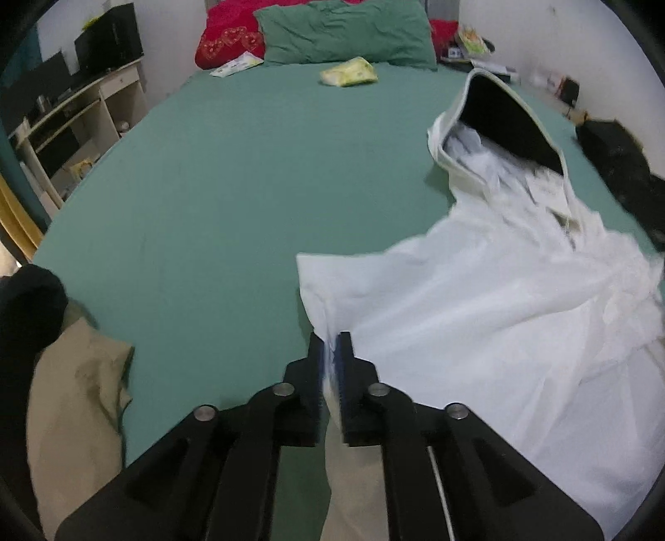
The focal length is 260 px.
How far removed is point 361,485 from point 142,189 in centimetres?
37.3

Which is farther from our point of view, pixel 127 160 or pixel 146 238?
pixel 127 160

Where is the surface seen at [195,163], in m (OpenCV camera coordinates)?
(-0.173, -0.140, 0.277)

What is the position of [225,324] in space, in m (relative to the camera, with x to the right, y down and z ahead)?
(-0.067, 0.034, 0.154)

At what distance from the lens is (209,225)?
206 millimetres

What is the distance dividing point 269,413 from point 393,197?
0.199 meters

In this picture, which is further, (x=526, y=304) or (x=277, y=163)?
(x=277, y=163)

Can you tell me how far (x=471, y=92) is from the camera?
20.9 centimetres

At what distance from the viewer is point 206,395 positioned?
128mm

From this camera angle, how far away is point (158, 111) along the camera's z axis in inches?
19.95

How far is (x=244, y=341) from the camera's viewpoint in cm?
14.8

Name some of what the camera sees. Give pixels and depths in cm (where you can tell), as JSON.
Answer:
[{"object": "large white garment", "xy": [477, 312], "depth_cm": 14.1}, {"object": "green pillow", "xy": [344, 33]}, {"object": "red pillow", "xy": [228, 37]}, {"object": "green bed sheet", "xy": [207, 199], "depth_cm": 22.8}, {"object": "yellow-green packet", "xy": [349, 72], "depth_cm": 42.8}, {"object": "beige cloth", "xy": [75, 395]}]

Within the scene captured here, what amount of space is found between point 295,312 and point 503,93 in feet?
1.084

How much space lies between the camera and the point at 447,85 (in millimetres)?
489

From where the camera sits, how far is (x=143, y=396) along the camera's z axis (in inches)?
4.83

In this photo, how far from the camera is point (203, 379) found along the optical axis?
0.133 meters

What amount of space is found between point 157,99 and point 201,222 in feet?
5.613

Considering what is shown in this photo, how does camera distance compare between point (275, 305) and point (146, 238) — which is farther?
point (146, 238)
